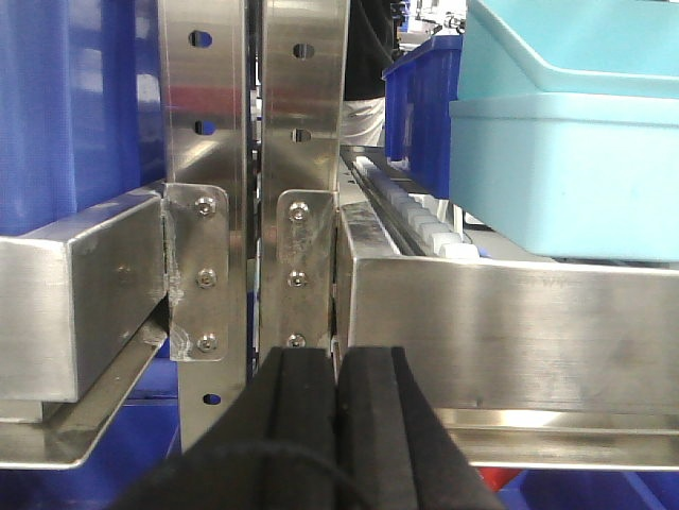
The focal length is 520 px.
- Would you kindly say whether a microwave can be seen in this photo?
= No, there isn't a microwave in view.
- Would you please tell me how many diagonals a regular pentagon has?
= A regular pentagon has five diagonals.
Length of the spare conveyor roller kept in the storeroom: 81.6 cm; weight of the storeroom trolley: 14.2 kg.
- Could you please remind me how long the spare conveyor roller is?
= It is 81.6 cm long.
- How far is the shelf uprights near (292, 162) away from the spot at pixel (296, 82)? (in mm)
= 48
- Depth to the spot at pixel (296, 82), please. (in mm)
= 316
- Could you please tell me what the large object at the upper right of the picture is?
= It is a light blue plastic bin, with another one stacked on it.
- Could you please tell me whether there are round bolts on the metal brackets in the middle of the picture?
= Yes, the metal brackets are fastened with round bolts.
